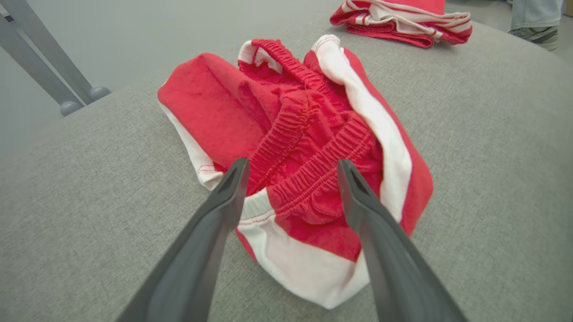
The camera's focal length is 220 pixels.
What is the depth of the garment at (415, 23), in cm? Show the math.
Actual span ≈ 17.5 cm
Edges: (332, 23), (470, 23)
Span in pixels = 470 - 332 = 138 px
Distance = focal length × actual span / span in pixels = 220 × 17.5 / 138 = 27.9 cm
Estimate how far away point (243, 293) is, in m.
0.12
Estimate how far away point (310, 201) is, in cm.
11.7
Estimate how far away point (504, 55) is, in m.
0.30
